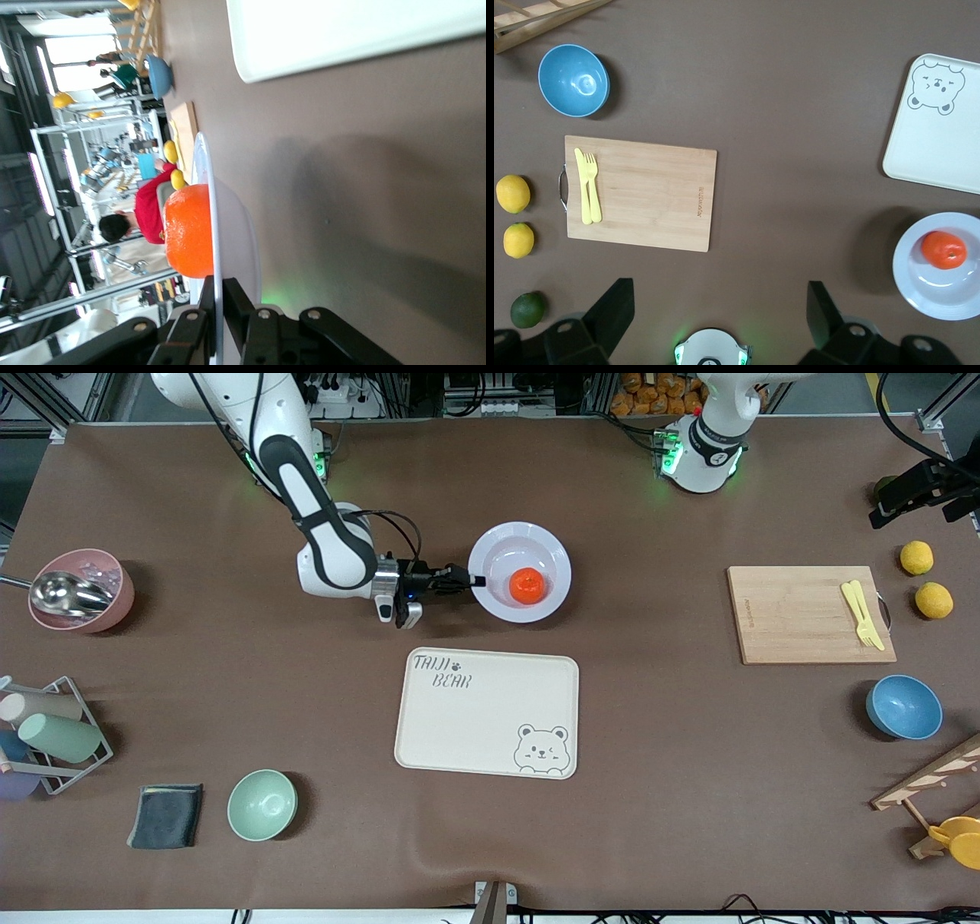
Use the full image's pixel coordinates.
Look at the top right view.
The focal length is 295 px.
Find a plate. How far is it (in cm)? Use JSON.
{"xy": [943, 293], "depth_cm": 72.0}
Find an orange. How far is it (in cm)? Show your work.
Pixel: (944, 249)
Edges: (938, 268), (949, 233)
Apparent size = √((949 − 938)² + (268 − 233)²) = 37 px
True size ≈ 8.4 cm
Distance = focal length × true size ÷ apparent size = 295 × 8.4 ÷ 37 = 67.0 cm
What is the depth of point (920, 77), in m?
0.618
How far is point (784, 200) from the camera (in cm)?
67.9
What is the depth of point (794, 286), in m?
0.727
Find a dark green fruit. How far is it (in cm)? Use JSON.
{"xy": [527, 309], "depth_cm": 68.3}
